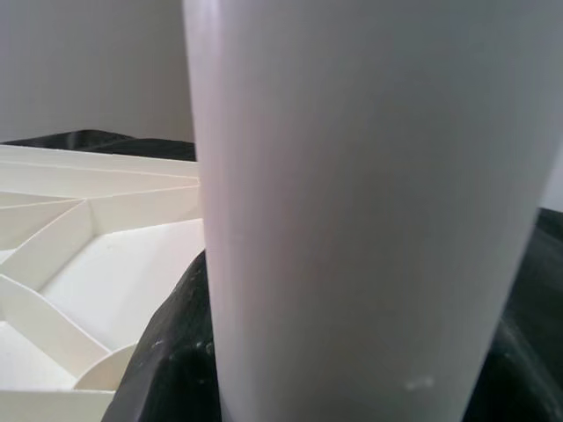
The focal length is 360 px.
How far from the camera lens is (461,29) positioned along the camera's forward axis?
0.04 metres

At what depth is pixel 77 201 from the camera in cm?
29.4

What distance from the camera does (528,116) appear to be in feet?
0.15

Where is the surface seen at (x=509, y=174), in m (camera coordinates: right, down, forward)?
(0.032, -0.005, 0.050)

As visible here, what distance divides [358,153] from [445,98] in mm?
12

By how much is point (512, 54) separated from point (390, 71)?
0.02m

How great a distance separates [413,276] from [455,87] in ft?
0.09

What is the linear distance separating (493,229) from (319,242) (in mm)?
27

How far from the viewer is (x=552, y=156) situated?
55 mm

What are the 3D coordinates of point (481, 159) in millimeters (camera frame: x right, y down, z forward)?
(27, -7, 47)

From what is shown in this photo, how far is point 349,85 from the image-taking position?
4.3 centimetres

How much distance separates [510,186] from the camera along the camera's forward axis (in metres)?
0.05

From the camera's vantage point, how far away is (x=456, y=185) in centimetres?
4.7

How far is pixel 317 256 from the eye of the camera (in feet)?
0.17

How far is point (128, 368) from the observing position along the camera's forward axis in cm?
6.0

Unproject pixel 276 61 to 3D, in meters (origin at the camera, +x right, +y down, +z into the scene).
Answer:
(-0.001, -0.019, 0.045)
